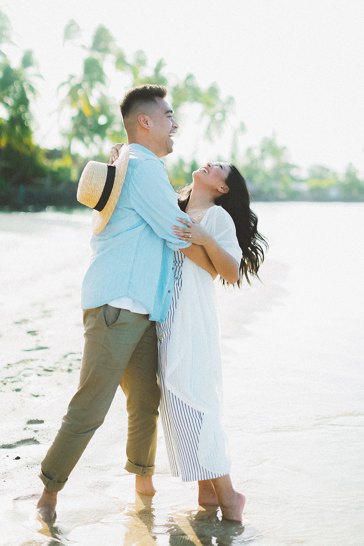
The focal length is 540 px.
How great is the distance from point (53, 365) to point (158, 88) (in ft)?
8.84

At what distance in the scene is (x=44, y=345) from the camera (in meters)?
5.07

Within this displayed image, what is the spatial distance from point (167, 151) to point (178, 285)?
0.65 m

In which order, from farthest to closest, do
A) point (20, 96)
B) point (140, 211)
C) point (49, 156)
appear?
point (49, 156) > point (20, 96) > point (140, 211)

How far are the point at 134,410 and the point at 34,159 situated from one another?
2909 cm

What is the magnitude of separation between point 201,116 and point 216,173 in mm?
52188

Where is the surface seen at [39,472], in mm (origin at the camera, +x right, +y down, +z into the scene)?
(-700, 979, 2672)

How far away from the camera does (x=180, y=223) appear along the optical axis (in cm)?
234

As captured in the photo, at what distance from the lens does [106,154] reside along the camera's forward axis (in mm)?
40406

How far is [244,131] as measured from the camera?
70.2 metres

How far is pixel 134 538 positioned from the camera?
2.35 meters

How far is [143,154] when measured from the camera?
2.41m

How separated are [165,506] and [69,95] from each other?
125 ft

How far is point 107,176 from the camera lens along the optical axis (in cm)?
235

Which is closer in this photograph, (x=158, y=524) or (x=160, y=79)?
(x=158, y=524)

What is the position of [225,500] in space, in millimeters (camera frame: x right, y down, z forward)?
(199, 1035, 2480)

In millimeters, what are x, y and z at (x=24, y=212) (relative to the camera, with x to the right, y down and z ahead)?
(-7579, -2902, 26234)

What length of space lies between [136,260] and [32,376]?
2.25m

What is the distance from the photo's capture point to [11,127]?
2831cm

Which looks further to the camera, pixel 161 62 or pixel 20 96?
pixel 161 62

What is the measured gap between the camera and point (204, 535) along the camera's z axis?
239cm

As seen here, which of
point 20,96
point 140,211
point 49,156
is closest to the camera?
point 140,211

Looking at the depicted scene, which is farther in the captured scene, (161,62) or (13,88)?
(161,62)
